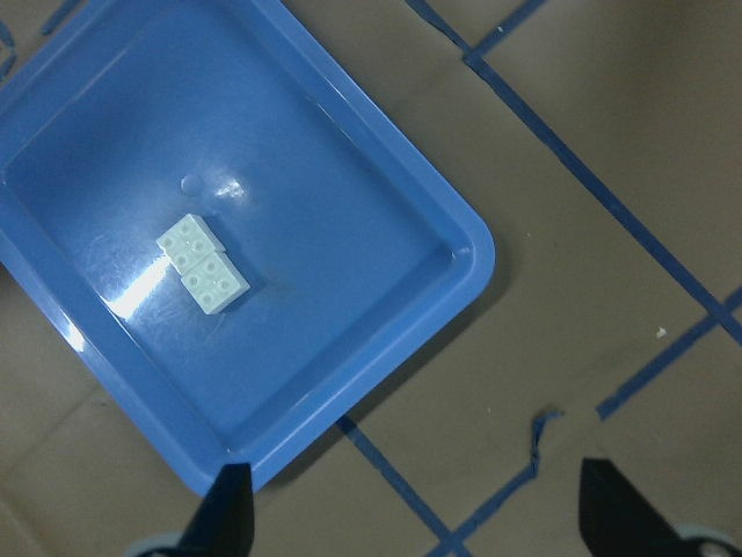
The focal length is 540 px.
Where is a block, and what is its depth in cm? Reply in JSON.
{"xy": [215, 283], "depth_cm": 37.5}
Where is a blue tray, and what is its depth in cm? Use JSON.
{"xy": [359, 250], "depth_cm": 38.5}
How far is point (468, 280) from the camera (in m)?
0.34
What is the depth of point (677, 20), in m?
0.36
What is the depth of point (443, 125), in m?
0.38
